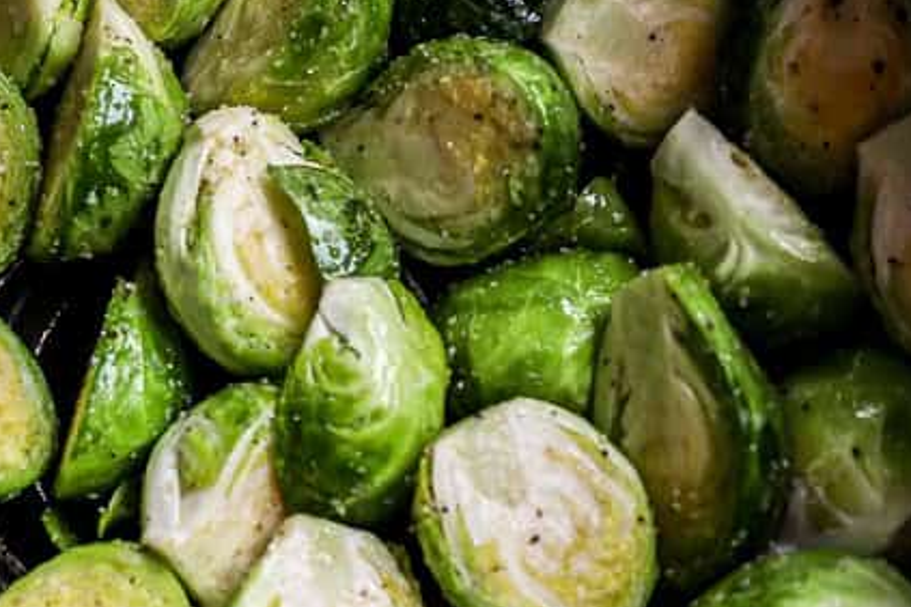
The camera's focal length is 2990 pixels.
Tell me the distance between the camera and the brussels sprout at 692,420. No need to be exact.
354 mm
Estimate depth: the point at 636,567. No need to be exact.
352 mm
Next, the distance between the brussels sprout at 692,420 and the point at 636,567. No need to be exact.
19 mm
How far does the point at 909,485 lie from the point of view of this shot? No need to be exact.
356 mm
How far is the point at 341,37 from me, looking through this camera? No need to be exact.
384 mm
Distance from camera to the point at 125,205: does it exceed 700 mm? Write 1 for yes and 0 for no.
0
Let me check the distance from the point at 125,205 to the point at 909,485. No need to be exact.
103 mm
